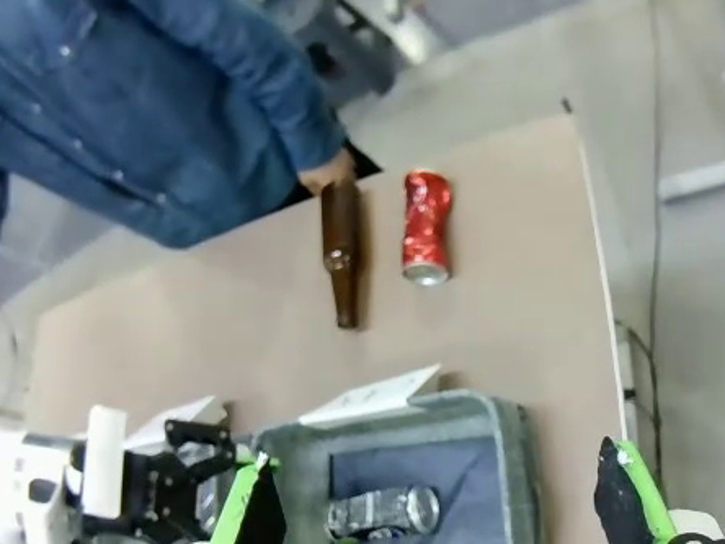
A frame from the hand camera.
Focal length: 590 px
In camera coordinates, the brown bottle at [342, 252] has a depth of 0.72 m.
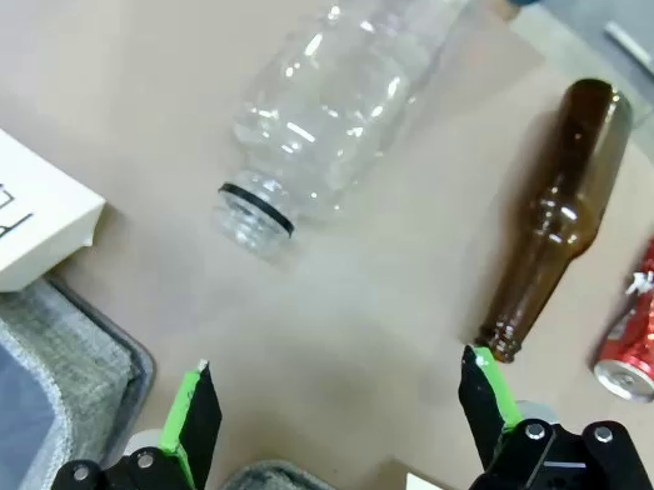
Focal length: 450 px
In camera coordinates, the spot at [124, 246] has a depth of 0.24 m.
